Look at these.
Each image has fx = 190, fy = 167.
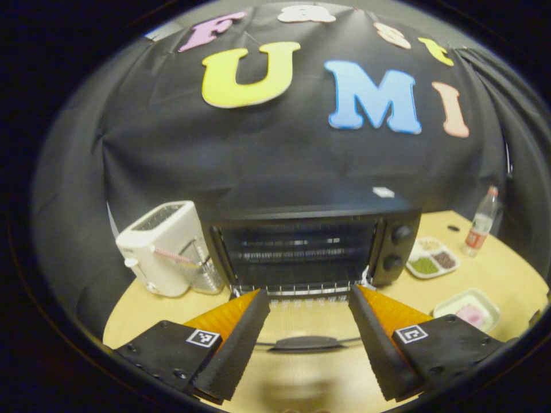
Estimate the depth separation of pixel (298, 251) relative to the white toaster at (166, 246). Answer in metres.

approx. 0.074 metres

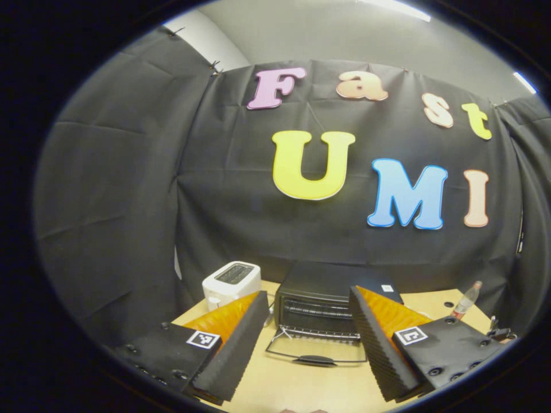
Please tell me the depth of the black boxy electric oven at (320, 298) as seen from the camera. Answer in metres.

approx. 0.404 metres

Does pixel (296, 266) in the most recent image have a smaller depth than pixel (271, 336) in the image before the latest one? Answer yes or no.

no

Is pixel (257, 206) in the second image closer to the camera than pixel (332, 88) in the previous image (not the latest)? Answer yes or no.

no

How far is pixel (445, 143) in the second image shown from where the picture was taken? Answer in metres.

approx. 0.527 metres

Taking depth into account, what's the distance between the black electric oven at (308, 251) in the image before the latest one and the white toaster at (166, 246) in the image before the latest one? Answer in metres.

approx. 0.307 metres

